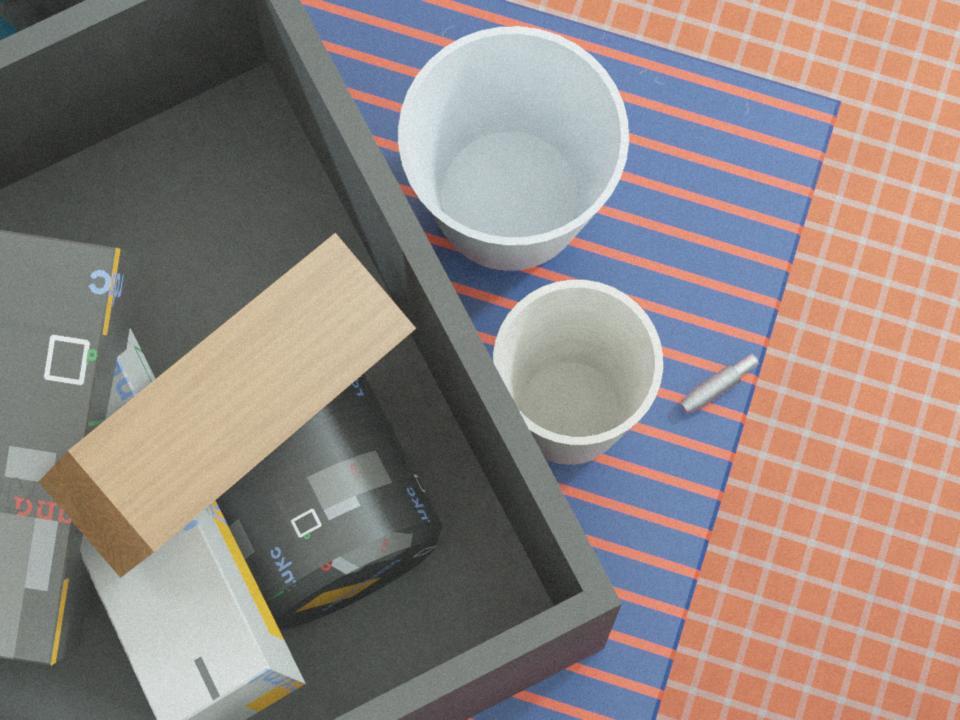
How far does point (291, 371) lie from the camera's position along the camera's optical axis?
0.919 metres

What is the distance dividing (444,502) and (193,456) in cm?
17.8

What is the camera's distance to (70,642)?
961 mm

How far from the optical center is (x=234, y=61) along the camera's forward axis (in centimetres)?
107.9

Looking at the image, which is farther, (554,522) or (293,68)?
(293,68)

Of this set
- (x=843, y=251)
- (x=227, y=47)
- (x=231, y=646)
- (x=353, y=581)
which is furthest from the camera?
(x=843, y=251)

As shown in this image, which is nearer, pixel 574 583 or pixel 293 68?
pixel 574 583

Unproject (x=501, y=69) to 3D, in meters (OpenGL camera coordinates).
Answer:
(0.009, 0.119, -1.042)

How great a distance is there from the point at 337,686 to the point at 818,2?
3.156 ft

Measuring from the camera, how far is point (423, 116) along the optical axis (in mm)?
1030

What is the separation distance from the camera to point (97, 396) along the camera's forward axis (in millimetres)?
935

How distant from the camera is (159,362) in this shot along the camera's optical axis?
1.065 m

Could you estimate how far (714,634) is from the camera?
174.2 centimetres

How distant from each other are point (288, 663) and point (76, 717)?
0.129 metres

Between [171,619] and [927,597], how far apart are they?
921 millimetres

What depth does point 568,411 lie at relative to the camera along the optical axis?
106.0 centimetres

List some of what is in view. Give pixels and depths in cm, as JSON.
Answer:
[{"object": "plug", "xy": [717, 385], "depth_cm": 105.8}, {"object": "cup", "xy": [513, 143], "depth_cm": 108.9}]

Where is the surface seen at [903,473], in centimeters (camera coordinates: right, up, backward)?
(29.4, -7.9, -177.1)
